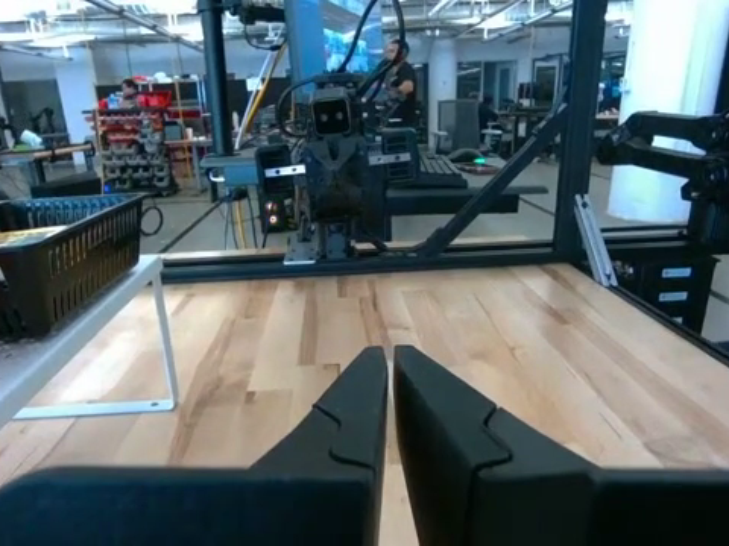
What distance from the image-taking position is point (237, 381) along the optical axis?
0.467 m

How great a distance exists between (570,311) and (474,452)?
0.581 m

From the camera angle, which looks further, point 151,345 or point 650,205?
point 650,205

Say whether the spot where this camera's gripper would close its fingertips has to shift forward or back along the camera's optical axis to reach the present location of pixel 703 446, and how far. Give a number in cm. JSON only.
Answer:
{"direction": "forward", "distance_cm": 24.8}

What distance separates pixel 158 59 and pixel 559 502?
15.936ft

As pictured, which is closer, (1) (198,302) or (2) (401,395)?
(2) (401,395)

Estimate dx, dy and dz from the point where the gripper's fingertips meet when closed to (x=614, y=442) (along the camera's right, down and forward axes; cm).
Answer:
(17.8, 10.5, 25.7)

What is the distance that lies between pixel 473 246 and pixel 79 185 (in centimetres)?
447.3

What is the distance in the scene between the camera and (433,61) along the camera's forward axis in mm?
3933

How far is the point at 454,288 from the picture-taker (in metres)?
0.681

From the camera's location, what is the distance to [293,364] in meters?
0.496

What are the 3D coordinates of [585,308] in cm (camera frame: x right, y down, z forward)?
(26.6, 4.3, 60.3)

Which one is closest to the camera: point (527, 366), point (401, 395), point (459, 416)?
point (459, 416)

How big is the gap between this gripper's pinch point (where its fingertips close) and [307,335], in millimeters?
457

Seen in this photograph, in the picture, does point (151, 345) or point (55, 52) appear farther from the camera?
point (55, 52)

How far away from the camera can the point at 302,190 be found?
2.335ft

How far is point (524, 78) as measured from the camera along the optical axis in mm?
4045

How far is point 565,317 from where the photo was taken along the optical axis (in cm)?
58.1

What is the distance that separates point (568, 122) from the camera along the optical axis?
0.720 metres

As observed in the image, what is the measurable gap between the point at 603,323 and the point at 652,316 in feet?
0.210

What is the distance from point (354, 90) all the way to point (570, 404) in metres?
0.432

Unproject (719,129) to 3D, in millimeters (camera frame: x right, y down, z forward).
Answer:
(490, -199, 697)

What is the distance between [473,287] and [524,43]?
392.5 centimetres

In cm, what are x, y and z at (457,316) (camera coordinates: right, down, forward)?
(11.1, 5.2, 59.6)

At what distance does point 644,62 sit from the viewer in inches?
139.20

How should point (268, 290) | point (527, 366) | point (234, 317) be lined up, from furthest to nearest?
point (268, 290) → point (234, 317) → point (527, 366)

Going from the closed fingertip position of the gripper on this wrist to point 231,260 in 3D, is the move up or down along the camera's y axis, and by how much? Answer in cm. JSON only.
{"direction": "up", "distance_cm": 4.1}
